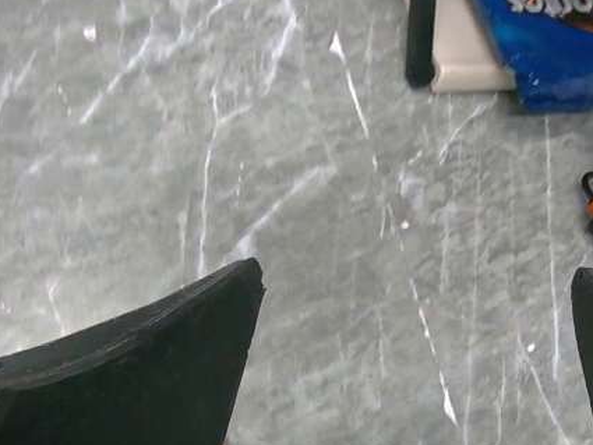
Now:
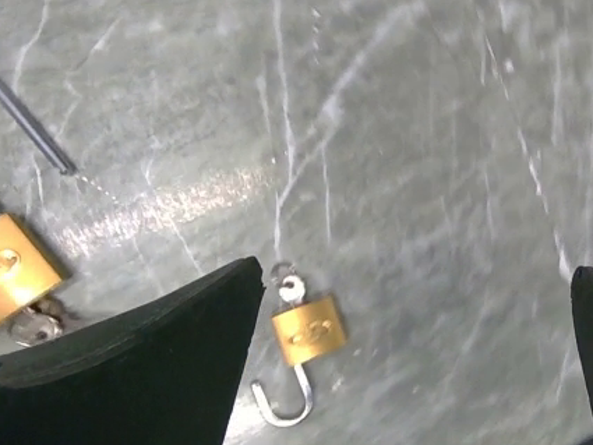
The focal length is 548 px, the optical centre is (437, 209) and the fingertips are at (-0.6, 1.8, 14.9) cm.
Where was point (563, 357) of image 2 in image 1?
out of view
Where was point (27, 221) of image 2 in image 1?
out of view
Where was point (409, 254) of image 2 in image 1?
[303, 387]
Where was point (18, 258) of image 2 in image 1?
out of view
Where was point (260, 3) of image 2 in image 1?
[193, 152]
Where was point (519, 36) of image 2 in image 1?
[415, 202]
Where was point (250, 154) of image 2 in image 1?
[160, 280]
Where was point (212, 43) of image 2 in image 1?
[143, 180]
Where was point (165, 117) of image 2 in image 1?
[82, 239]
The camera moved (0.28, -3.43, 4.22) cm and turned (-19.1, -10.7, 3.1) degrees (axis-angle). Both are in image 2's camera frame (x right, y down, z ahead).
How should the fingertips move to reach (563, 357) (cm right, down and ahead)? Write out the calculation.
In image 1: out of view, so can't triangulate
Depth ≈ 36.7 cm
Right of the camera = (x − centre x) × depth ÷ focal length = (563 − 437) × 36.7 ÷ 548 = 8.4 cm
Down from the camera = (y − centre y) × depth ÷ focal length = (357 − 209) × 36.7 ÷ 548 = 9.9 cm
From the fingertips = (right, down, depth) − fingertips = (8.4, 9.9, 36.7) − (-0.6, 1.8, 14.9) = (9.0, 8.1, 21.8) cm
If I closed now, would that point be between the fingertips? no
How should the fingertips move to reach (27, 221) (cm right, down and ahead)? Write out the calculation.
In image 1: out of view, so can't triangulate
Depth ≈ 29.3 cm
Right of the camera ≈ -22.3 cm
Down from the camera ≈ 0.6 cm
From the fingertips = (right, down, depth) − fingertips = (-22.3, 0.6, 29.3) − (-0.6, 1.8, 14.9) = (-21.7, -1.2, 14.4) cm
If I closed now, would that point be between the fingertips? no
